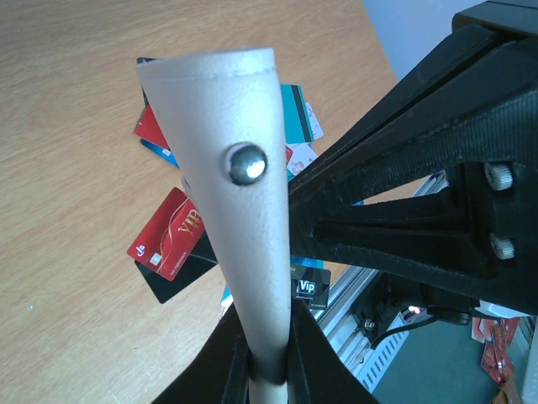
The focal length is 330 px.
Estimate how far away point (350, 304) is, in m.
0.47
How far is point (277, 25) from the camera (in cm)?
46.7
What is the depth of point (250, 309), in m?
0.07
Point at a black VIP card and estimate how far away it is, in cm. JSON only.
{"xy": [311, 282], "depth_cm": 43.8}
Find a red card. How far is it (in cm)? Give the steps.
Position in the image: (172, 231)
Edges: (150, 219), (192, 249)
Size in pixels = sqrt((192 - 150)^2 + (249 - 219)^2) = 52 px
True size ≈ 5.4 cm
Distance from the camera = focal length * true size / size in pixels = 330 * 5.4 / 52 = 34.3 cm
